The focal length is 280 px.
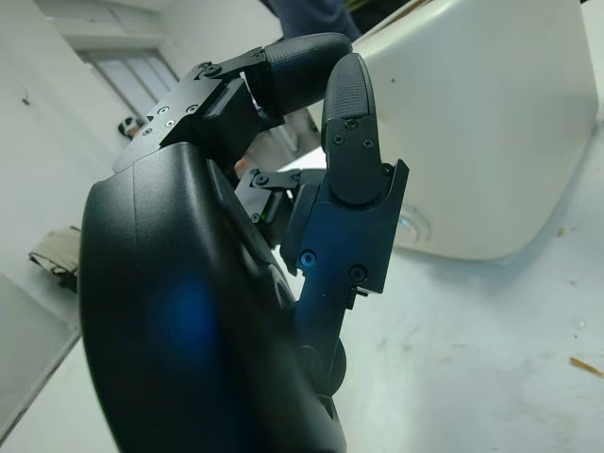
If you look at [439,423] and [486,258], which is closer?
[439,423]

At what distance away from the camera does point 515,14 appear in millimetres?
136

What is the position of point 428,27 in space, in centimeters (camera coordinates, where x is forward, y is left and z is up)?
(12.3, -5.9, 8.5)

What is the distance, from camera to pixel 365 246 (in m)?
0.075

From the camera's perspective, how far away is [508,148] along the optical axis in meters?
0.150

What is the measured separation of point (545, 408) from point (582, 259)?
0.305 ft

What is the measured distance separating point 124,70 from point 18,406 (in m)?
2.659

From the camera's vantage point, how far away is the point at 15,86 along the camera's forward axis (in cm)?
151.4

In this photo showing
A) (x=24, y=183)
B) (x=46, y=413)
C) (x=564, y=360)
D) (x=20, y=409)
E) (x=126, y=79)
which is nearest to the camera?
(x=564, y=360)

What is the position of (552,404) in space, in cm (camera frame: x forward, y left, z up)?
(12.3, -11.7, -8.4)

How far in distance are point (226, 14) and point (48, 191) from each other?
2259 millimetres

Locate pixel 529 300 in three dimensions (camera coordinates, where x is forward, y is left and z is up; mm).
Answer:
(162, -137, -47)

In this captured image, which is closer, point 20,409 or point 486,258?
point 486,258

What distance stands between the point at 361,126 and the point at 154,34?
3.663 metres

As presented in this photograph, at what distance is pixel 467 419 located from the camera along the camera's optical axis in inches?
5.37

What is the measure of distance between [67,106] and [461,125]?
7.693 ft

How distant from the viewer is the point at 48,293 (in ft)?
4.137

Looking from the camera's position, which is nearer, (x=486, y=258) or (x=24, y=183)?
(x=486, y=258)

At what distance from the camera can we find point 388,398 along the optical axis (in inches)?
6.44

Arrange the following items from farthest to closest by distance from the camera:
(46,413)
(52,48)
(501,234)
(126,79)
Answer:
1. (126,79)
2. (52,48)
3. (46,413)
4. (501,234)

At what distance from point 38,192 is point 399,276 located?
6.088ft

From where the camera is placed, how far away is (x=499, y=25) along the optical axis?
0.130m

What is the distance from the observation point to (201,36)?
288.3 centimetres
